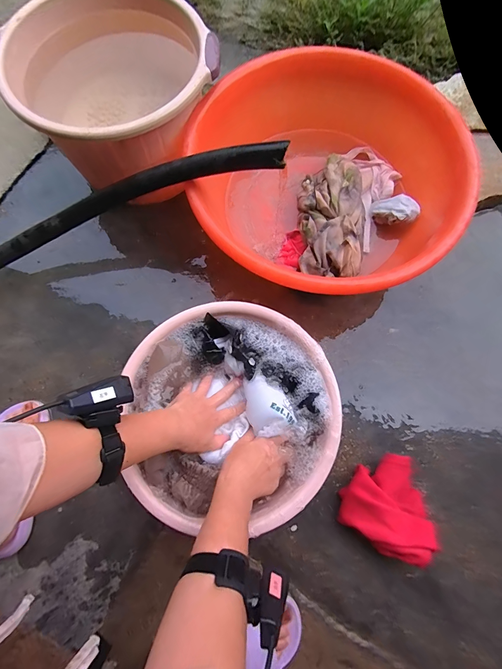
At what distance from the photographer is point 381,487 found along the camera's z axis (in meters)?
0.535

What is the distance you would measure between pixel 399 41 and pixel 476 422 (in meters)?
1.021

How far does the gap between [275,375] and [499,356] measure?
512 mm

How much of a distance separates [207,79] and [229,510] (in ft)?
2.253

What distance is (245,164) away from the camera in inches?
18.53

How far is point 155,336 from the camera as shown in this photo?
0.508 metres

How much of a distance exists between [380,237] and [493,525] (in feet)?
1.998

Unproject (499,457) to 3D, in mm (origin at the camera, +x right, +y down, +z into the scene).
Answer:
(478, 237, 595)

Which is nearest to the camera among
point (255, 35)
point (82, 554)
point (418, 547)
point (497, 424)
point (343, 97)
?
point (418, 547)

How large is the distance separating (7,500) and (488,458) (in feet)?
2.435

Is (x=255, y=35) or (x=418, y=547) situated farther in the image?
(x=255, y=35)

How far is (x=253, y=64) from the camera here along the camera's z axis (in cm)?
62.5

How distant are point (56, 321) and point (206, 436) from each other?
0.415 m

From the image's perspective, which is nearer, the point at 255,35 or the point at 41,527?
the point at 41,527

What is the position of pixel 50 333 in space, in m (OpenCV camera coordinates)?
(-0.405, -0.003, 0.624)

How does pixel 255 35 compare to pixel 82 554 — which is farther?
pixel 255 35

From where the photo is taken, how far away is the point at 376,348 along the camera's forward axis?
0.644m

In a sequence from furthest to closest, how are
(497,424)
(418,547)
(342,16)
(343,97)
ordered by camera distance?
(342,16) > (343,97) > (497,424) > (418,547)

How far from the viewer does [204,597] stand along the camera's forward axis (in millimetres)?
295

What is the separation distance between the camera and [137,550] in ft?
1.759

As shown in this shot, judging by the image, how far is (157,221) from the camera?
71.2 centimetres

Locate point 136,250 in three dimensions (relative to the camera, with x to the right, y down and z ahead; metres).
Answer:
(-0.267, -0.195, 0.720)

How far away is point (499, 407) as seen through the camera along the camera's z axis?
62.1cm
